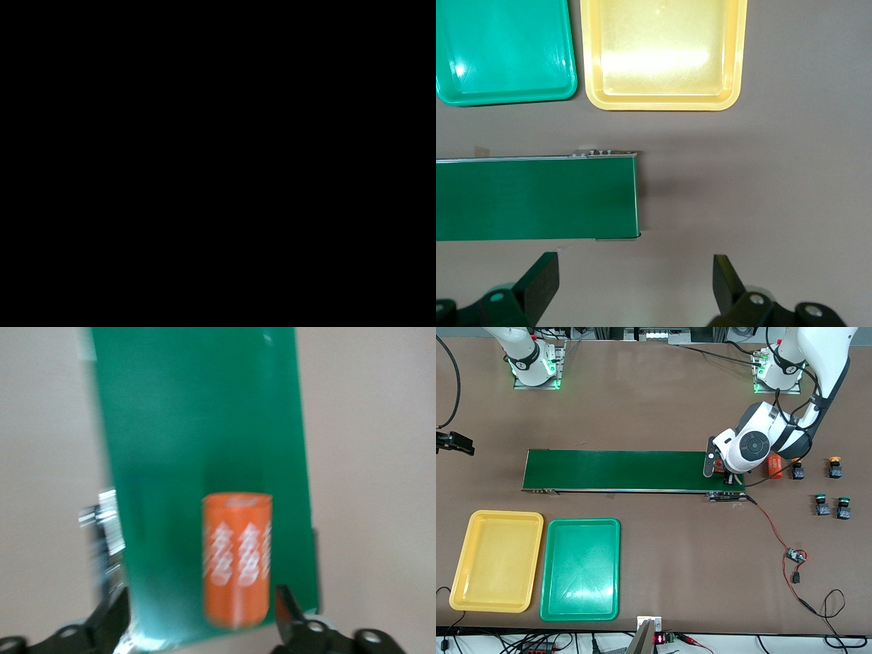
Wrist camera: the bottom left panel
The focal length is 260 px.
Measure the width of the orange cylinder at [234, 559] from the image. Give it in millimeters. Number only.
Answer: 42
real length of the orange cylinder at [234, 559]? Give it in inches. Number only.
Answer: 3.2
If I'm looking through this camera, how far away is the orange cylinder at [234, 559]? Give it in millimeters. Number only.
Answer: 156
